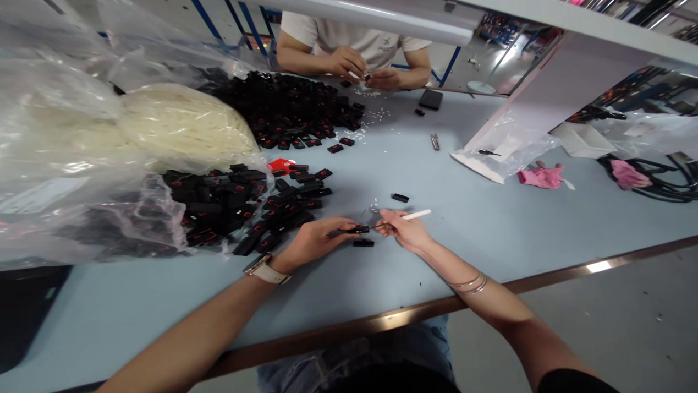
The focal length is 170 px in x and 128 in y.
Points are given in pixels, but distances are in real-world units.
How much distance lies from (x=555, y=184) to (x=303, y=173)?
715mm

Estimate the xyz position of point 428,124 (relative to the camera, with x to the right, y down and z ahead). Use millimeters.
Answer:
(269, -330, 547)

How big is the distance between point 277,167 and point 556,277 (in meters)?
0.719

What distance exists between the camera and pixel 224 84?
21.90 inches

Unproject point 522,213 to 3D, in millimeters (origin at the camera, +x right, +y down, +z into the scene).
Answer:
(436, 59, 342)

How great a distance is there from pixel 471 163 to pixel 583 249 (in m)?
0.406

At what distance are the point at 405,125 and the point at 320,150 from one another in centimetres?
29.7

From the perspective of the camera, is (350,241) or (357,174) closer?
(350,241)

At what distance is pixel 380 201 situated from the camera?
39.0 centimetres

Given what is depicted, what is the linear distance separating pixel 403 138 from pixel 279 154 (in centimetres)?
33.8

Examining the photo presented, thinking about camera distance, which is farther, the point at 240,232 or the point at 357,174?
the point at 357,174

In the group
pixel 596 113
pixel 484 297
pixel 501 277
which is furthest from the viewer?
pixel 596 113

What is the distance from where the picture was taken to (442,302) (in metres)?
0.274

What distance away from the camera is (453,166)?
0.440 m

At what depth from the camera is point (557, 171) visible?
0.363 m

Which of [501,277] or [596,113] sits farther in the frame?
[596,113]

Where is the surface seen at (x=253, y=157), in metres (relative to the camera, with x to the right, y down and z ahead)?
(-0.182, -0.106, 0.421)

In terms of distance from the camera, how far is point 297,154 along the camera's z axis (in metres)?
0.483

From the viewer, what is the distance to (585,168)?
1.448 feet

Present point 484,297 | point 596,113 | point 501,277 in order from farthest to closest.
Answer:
point 596,113 → point 501,277 → point 484,297

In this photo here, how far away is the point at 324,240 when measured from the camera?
0.966 feet

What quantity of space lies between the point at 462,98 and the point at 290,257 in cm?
95.5

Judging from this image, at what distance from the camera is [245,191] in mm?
388
